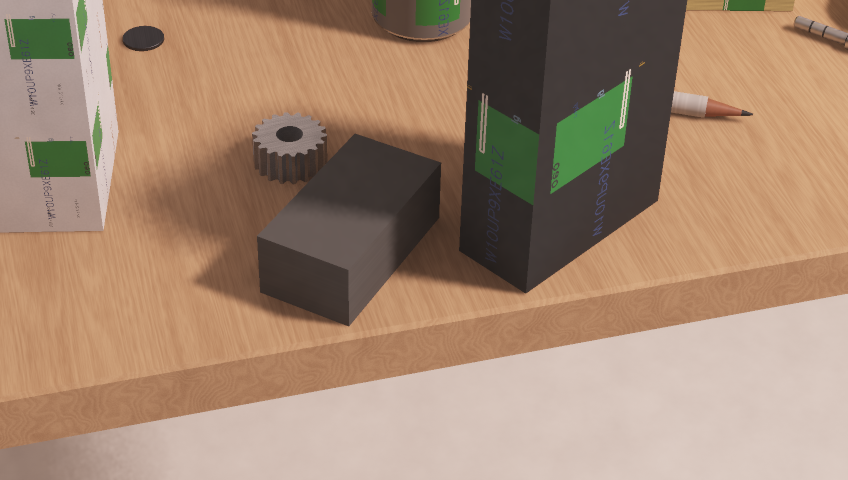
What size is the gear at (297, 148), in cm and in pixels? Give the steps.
Physical size: about 3.3 cm
Edges: (253, 148), (326, 148)
Apparent size = 326 - 253 = 73 px
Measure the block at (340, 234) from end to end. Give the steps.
Physical size: about 8.8 cm
Edges: (285, 301), (409, 152)
Apparent size = sqrt((409 - 285)^2 + (301 - 152)^2) = 194 px
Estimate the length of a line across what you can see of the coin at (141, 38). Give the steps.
Physical size: about 2.1 cm
Edges: (122, 38), (163, 38)
Apparent size = 163 - 122 = 41 px
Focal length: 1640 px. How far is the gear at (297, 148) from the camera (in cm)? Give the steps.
Depth = focal length * physical size / apparent size = 1640 * 3.3 / 73 = 74.1 cm
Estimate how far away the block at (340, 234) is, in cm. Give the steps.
Depth = focal length * physical size / apparent size = 1640 * 8.8 / 194 = 74.4 cm
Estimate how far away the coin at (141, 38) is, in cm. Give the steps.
Depth = focal length * physical size / apparent size = 1640 * 2.1 / 41 = 84.0 cm
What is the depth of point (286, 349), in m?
0.669
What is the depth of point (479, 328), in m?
0.691
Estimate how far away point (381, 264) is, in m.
0.689
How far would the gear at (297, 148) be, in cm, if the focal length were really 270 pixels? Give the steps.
Depth = focal length * physical size / apparent size = 270 * 3.3 / 73 = 12.2 cm
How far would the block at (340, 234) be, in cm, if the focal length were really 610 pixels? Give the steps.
Depth = focal length * physical size / apparent size = 610 * 8.8 / 194 = 27.7 cm
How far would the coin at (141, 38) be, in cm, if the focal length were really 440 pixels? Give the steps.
Depth = focal length * physical size / apparent size = 440 * 2.1 / 41 = 22.5 cm
